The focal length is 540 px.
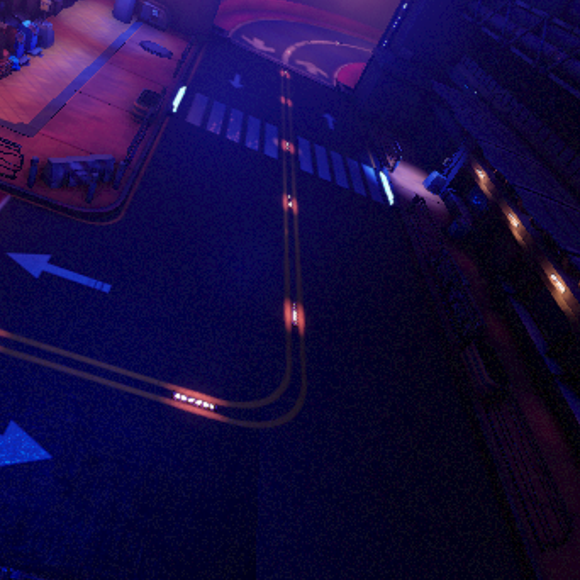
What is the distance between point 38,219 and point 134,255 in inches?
122

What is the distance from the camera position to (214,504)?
11.7 meters

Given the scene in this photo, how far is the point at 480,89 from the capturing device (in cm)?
3385

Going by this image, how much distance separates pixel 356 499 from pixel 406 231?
16728mm

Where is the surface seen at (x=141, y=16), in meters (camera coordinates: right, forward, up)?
(-9.88, 34.64, 18.04)

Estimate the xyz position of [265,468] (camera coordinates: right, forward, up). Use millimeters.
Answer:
(-647, 13025, -4257)

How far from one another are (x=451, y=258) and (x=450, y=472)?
37.7 feet

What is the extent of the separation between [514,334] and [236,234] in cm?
1261

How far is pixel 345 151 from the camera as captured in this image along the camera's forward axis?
109ft

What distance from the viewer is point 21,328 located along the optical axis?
1272 cm

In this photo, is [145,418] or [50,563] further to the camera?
[145,418]

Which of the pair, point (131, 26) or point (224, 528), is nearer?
point (224, 528)

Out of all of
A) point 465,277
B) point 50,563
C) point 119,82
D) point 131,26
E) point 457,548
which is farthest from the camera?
point 131,26

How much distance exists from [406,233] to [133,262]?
15.5 metres

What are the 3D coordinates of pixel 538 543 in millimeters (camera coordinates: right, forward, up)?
(6452, 15068, -6665)

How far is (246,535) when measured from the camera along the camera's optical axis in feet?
37.8

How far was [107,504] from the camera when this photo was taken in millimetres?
10591

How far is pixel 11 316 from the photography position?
12.8m

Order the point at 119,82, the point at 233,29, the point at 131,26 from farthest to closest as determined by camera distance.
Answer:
the point at 233,29 > the point at 131,26 > the point at 119,82

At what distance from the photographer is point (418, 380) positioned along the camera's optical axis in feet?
61.1

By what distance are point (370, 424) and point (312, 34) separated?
52.8 m

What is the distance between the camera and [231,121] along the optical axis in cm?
2904

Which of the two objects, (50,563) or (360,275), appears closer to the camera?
(50,563)
